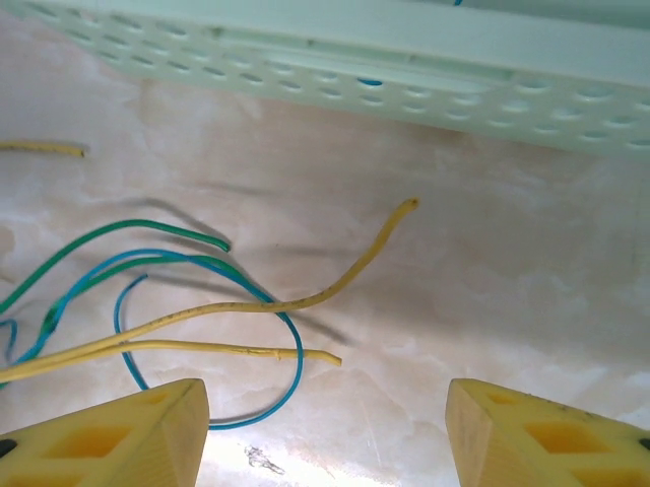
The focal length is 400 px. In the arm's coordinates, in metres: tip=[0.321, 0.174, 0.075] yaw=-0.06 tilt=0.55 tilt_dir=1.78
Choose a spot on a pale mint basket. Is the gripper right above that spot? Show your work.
Pale mint basket: pixel (551, 73)
Where the gripper would land: (353, 349)
Error right in the picture ≈ 0.046 m
Error up in the picture ≈ 0.067 m
Picture right, in the arm's axes = (cos(yaw), sin(yaw)) = (cos(-0.06), sin(-0.06)) = (0.998, -0.060)
Picture up, in the arm's axes = (-sin(yaw), cos(yaw)) = (0.060, 0.998)
Move = error right × picture right + error up × picture up = 0.046 × (0.998, -0.060) + 0.067 × (0.060, 0.998) = (0.050, 0.064) m
Target = tip + move = (0.321, 0.174) + (0.050, 0.064) = (0.371, 0.238) m
Distance to move = √(0.050² + 0.064²) = 0.081 m
Lined up (within 0.02 m)? 0.081 ≥ 0.02, so no
